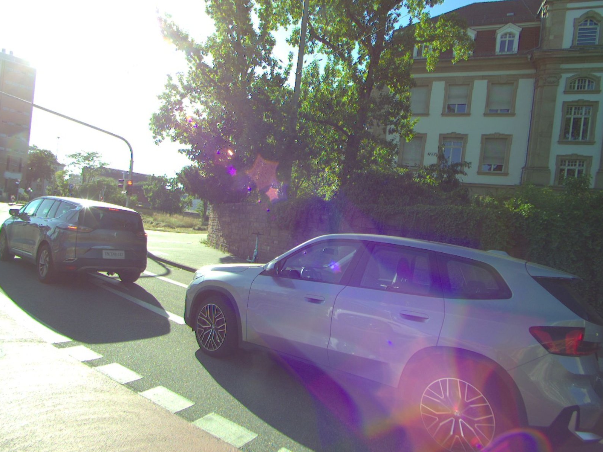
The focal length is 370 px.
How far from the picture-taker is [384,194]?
38.1ft

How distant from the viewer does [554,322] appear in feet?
8.72

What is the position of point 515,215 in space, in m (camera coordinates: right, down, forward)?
(5.03, -0.24, 9.00)

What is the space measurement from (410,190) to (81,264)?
911 centimetres

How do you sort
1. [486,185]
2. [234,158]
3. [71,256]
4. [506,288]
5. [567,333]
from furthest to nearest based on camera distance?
1. [486,185]
2. [234,158]
3. [71,256]
4. [506,288]
5. [567,333]

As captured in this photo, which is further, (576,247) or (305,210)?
(305,210)

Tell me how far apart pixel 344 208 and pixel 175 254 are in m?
7.37

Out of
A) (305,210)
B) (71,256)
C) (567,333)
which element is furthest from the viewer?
(305,210)

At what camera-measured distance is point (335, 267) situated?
5.35 metres

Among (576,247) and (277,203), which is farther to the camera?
(277,203)

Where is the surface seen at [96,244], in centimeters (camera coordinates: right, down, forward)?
(-388, 33, 686)

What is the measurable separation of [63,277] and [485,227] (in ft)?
32.0

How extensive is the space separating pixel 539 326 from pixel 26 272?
357 inches

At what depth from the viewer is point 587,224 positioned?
8.21m

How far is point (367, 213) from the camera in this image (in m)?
11.4

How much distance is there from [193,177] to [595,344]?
18855mm

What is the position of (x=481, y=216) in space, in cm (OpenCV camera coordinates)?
(442, -22, 936)

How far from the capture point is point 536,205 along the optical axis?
29.8ft

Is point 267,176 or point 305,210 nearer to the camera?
point 305,210

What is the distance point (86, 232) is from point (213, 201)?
44.7ft

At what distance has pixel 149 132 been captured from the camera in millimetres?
14941

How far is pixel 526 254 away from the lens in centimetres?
880

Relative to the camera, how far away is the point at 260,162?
16.8m
